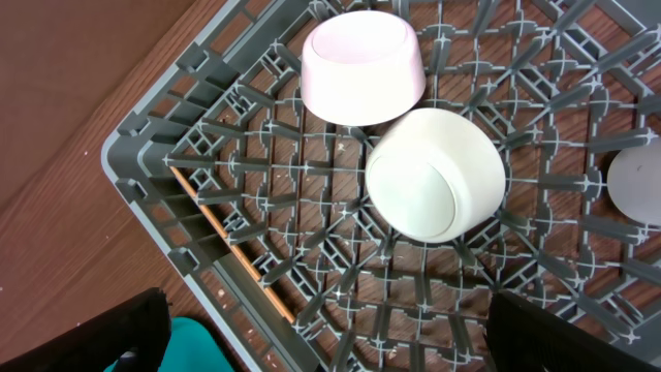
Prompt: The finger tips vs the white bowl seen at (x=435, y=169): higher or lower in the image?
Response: lower

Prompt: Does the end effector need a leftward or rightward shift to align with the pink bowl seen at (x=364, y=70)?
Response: right

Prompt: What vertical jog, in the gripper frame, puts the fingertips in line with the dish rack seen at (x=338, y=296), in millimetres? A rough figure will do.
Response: down 205 millimetres

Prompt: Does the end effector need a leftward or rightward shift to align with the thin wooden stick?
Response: left

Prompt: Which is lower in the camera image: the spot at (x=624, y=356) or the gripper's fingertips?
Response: the spot at (x=624, y=356)

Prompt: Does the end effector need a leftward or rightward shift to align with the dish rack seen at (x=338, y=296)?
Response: right

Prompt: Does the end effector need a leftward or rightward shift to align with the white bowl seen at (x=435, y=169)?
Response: right

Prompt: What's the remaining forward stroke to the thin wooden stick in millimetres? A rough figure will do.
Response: 224 millimetres

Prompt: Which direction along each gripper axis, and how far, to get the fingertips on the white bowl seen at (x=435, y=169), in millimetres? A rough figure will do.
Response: right 79 millimetres; down 22 millimetres; forward 159 millimetres

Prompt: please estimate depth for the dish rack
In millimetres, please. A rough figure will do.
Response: 385 millimetres

